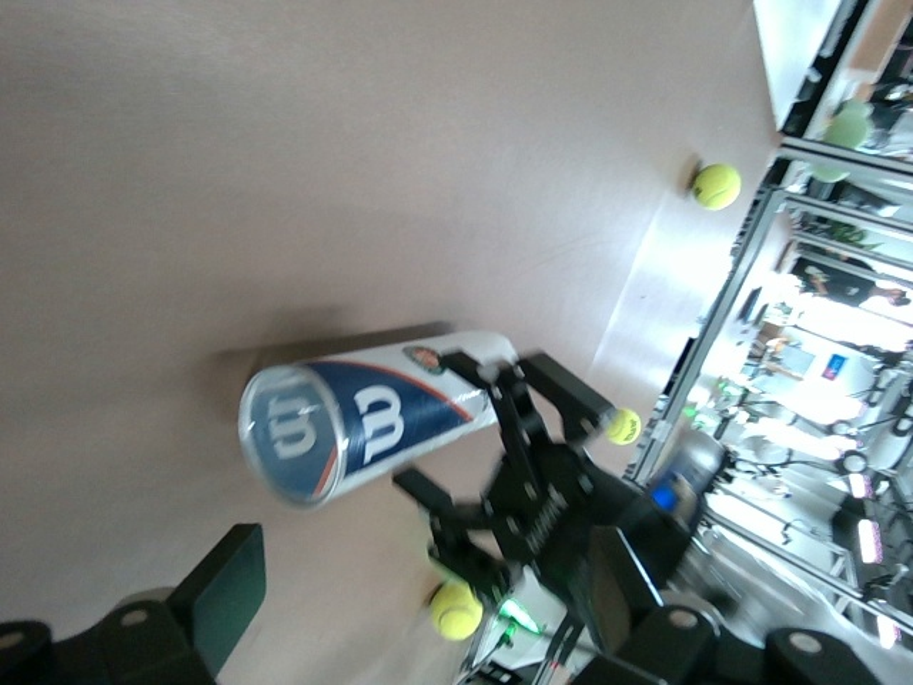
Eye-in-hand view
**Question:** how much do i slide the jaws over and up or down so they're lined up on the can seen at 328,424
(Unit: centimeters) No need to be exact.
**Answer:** 5cm left / 2cm up.

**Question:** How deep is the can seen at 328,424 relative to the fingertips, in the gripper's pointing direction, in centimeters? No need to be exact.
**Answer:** 11cm.

